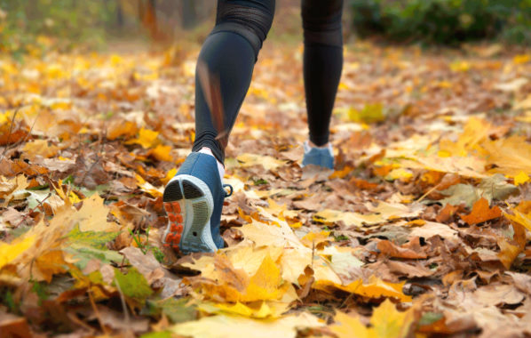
measured distance the orange leaf at (x=481, y=213) to the yellow maple leaf at (x=368, y=288): 0.5 metres
the yellow maple leaf at (x=368, y=288) long side: 0.2 metres
